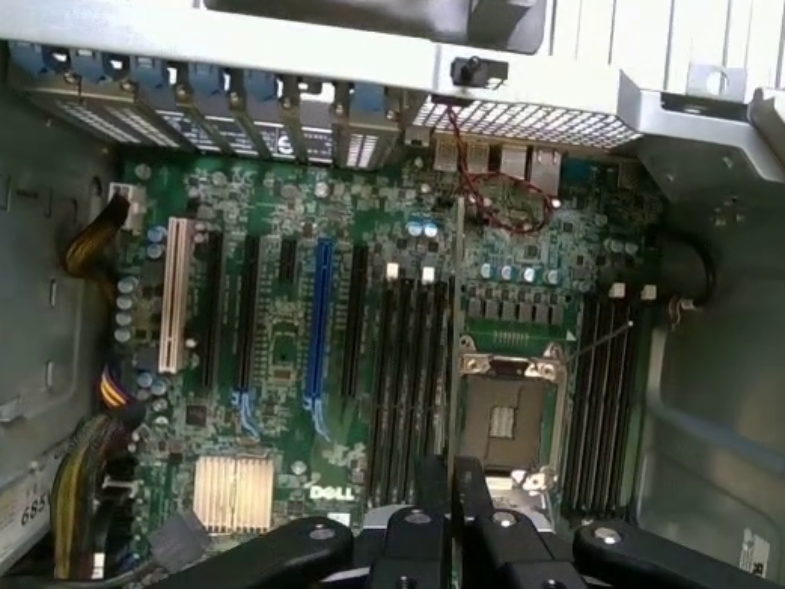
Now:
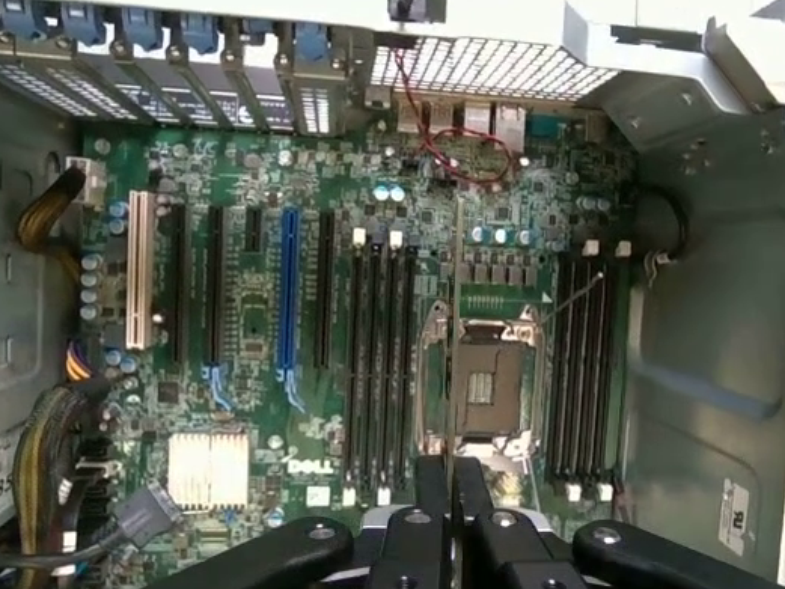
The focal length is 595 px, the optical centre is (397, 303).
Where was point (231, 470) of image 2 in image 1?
[255, 494]
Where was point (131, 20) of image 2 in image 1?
[197, 73]
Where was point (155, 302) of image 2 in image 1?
[189, 326]
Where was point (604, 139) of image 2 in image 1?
[636, 185]
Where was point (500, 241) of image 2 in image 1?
[529, 280]
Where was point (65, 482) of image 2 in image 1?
[95, 502]
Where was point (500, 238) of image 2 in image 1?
[529, 277]
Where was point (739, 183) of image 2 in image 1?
[771, 242]
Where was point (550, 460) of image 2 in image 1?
[567, 495]
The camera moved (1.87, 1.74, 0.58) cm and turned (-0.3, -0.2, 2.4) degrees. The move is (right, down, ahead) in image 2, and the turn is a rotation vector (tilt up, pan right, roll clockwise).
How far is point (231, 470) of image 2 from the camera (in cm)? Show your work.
Match in image 1: (255, 494)
Lens distortion: small
With the camera's turn undone = (255, 494) rotated by (0.3, 0.2, -2.4) degrees = (265, 496)
Shift in x = 265 - 231 = 34 px
Pixels from centre = 265 - 397 = -132 px
Depth = (focal length * move right - pixels from centre * move ahead) / shift = (595 * 1.87 - (-132) * 0.58) / 34 = (1112.65 - (-76.56)) / 34 = 1189.21 / 34 = 35.0 cm
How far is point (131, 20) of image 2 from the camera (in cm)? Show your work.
Match in image 1: (197, 73)
Lens distortion: small
With the camera's turn undone = (197, 73) rotated by (0.3, 0.2, -2.4) degrees = (189, 78)
Shift in x = 189 - 131 = 58 px
Pixels from centre = 189 - 397 = -208 px
Depth = (focal length * move right - pixels from centre * move ahead) / shift = (595 * 1.87 - (-208) * 0.58) / 58 = (1112.65 - (-120.64)) / 58 = 1233.29 / 58 = 21.3 cm
